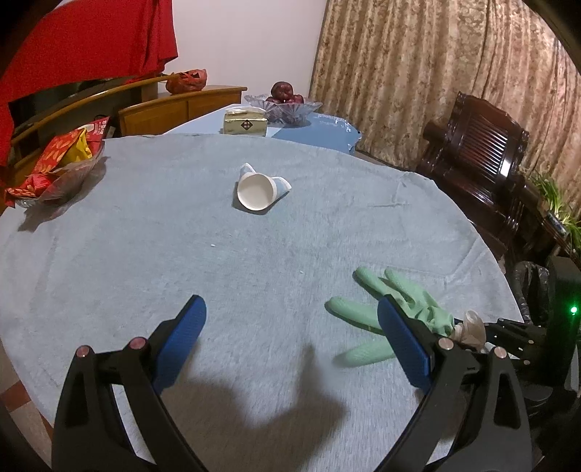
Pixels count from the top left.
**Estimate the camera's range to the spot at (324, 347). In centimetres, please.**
17.5 centimetres

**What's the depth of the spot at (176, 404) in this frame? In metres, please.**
0.118 metres

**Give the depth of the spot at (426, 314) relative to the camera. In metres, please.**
0.183 metres

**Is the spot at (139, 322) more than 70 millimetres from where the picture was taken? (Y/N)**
Y

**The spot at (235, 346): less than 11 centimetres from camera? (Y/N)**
N

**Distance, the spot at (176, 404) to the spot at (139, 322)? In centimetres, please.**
8.4 centimetres

